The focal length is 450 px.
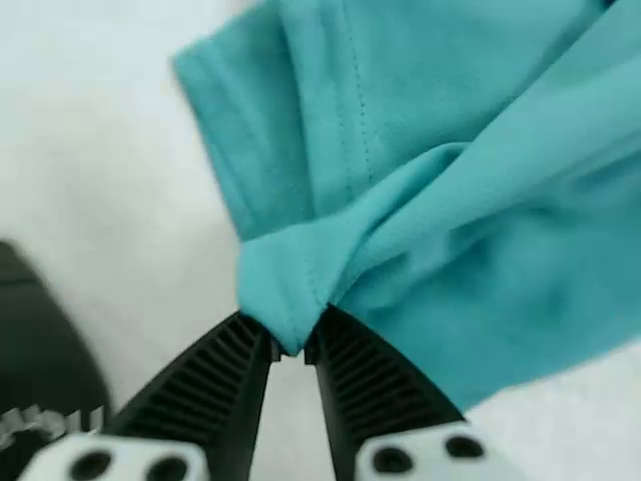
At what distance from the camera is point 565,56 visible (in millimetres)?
134

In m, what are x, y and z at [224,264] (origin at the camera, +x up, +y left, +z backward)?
(-0.009, 0.037, -0.176)

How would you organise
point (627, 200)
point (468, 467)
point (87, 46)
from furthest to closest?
point (87, 46)
point (627, 200)
point (468, 467)

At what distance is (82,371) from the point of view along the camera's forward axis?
0.188 meters

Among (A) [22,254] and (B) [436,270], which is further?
(A) [22,254]

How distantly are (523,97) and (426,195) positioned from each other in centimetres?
4.2

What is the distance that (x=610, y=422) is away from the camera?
156 millimetres

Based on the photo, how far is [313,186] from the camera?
0.510 feet

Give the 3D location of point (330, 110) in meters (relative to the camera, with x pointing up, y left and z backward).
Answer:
(0.044, -0.003, -0.152)

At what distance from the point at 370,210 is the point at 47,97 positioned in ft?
0.456

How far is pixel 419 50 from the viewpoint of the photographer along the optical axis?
14.5 centimetres

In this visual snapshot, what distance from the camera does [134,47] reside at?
169 millimetres

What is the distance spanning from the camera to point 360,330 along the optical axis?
4.45 inches

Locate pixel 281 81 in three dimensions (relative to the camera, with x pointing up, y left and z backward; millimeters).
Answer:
(56, 13, -159)

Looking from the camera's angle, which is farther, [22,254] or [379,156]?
[22,254]

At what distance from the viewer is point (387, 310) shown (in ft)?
0.516

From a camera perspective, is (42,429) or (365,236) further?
(42,429)

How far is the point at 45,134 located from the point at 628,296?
219 millimetres

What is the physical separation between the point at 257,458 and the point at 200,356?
0.111 metres

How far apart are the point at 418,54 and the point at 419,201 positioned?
0.048m

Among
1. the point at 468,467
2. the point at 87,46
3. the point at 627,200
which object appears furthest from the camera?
the point at 87,46

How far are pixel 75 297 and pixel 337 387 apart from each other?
0.146 m

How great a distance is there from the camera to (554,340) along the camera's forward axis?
0.147 m
